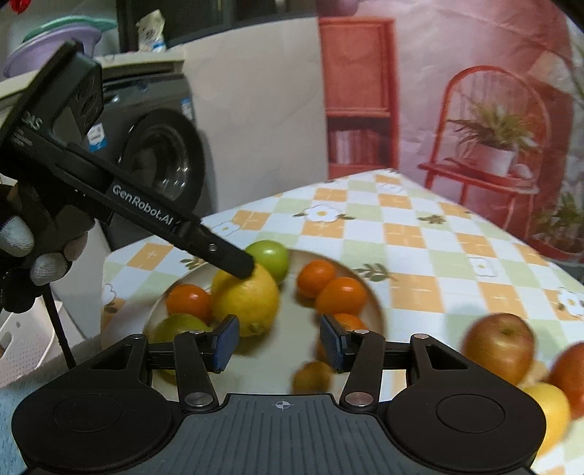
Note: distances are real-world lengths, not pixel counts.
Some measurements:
point (356,336) to point (245,260) straight line - 0.11 m.
point (403,143) distance to camera - 0.68 m.
Euclidean distance point (220,150) to point (131,187) - 1.19 m.
range to point (220,150) - 1.19 m.
range to point (475,215) - 0.38 m.
closer: point (356,336) or point (245,260) - Point (356,336).
